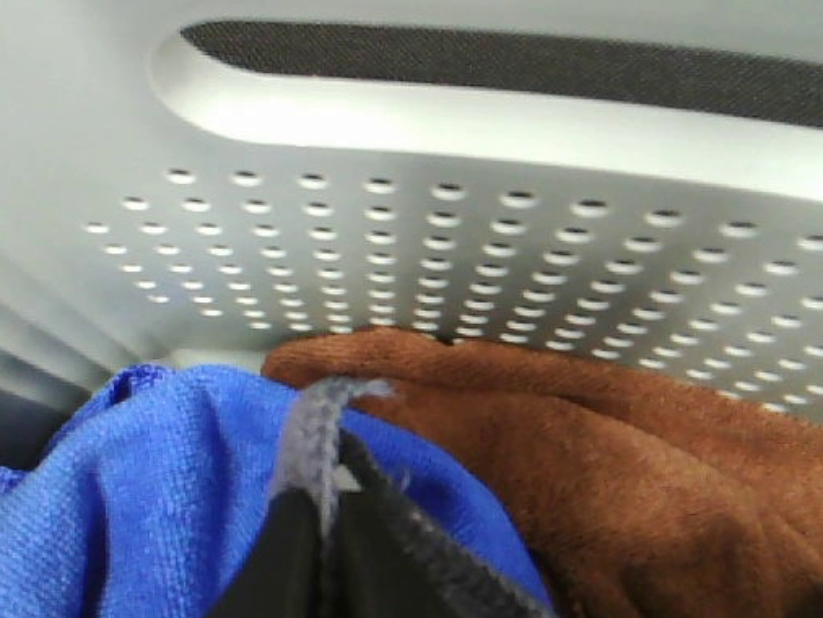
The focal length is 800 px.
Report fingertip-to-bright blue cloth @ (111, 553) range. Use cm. 4.2
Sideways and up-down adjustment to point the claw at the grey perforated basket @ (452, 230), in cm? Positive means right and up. (+2.3, +4.3)
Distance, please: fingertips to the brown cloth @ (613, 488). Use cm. 8.6
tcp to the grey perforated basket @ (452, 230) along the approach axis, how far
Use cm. 2.8
